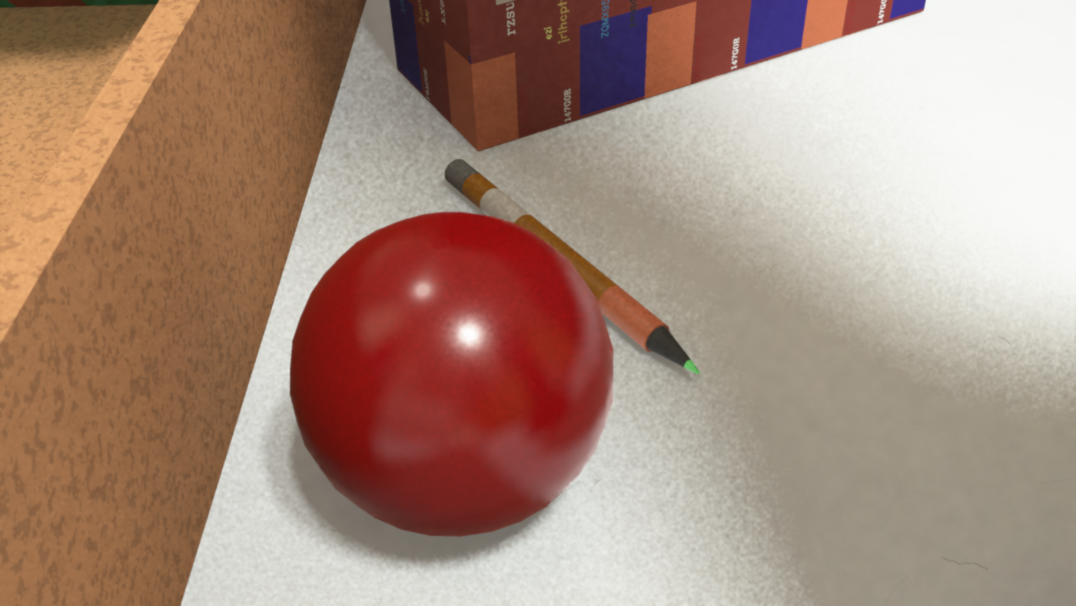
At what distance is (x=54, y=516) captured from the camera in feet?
0.470

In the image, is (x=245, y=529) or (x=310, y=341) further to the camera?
(x=245, y=529)

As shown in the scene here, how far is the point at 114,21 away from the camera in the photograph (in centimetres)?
36.4

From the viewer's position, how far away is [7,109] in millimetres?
320

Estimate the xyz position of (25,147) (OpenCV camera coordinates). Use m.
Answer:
(-0.143, -0.044, 0.303)

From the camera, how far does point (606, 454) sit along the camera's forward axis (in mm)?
214

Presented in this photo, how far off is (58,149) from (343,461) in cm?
17.9

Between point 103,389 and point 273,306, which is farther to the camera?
point 273,306

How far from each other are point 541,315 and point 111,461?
2.69 inches

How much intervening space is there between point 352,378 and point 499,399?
0.023 m

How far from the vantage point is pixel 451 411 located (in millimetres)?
164

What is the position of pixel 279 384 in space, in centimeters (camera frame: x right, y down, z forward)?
(-5.5, 1.7, 23.2)

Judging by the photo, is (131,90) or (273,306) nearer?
(131,90)

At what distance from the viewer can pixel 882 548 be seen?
0.195 m

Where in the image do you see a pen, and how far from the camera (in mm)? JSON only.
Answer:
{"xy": [599, 282], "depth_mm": 244}

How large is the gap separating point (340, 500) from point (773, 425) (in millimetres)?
87

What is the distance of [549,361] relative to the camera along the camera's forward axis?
6.66 inches

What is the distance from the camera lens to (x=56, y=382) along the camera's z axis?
14.4cm
